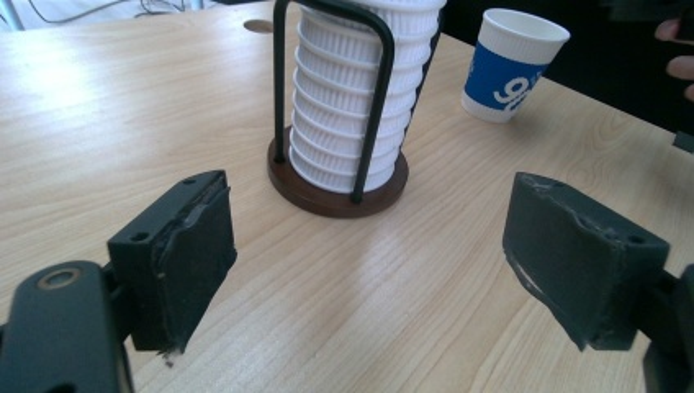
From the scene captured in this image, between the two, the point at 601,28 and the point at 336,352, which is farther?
the point at 601,28

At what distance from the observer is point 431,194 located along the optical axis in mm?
277

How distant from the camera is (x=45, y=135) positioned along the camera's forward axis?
0.257 m

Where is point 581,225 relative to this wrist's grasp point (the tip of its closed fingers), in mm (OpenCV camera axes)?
(41, -1, -38)

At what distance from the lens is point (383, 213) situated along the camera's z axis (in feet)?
0.831

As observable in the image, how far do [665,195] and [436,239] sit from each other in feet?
0.832

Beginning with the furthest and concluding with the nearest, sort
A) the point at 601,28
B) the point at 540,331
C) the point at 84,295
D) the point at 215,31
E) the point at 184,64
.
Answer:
the point at 601,28, the point at 215,31, the point at 184,64, the point at 540,331, the point at 84,295

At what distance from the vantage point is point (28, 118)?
26.7 cm

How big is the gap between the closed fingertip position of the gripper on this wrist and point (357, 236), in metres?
0.123

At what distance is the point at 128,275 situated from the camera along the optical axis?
69 mm

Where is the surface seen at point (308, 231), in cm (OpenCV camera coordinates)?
(-2.5, 2.3, 23.1)

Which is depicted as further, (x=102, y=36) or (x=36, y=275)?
(x=102, y=36)

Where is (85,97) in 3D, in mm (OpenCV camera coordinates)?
(-220, -84, 297)

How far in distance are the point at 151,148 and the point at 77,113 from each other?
75mm

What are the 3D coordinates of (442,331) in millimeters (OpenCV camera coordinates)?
(53, 74, 195)

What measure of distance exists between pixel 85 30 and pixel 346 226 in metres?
0.374

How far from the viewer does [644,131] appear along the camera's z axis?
1.381ft

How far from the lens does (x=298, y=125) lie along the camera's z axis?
0.230m

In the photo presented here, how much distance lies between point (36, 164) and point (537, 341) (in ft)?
1.097

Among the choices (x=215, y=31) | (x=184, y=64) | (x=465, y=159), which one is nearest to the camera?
(x=465, y=159)

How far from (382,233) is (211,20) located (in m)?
0.386

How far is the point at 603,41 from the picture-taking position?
19.46 inches

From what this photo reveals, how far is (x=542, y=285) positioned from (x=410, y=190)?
18.9 cm

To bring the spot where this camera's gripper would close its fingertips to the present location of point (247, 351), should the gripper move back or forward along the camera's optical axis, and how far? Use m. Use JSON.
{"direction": "forward", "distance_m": 0.058}

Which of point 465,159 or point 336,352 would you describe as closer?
point 336,352

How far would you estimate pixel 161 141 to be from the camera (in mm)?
272

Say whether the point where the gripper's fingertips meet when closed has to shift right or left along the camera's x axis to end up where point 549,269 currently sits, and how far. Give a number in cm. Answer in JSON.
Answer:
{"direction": "right", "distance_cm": 3.9}
